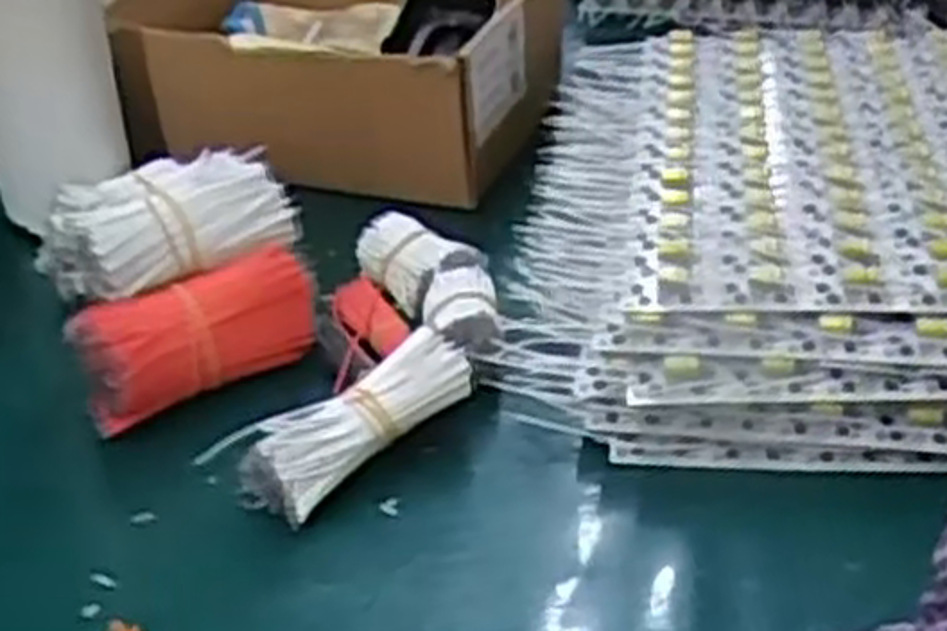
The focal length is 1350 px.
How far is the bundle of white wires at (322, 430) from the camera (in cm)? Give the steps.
Edge pixels: (243, 489), (470, 360)
Actual size ≈ 9.6 cm
Size in the image = sqrt((470 - 243)^2 + (489 - 360)^2) = 261 px
Depth = focal length * actual size / size in the image = 1350 * 9.6 / 261 = 49.7 cm
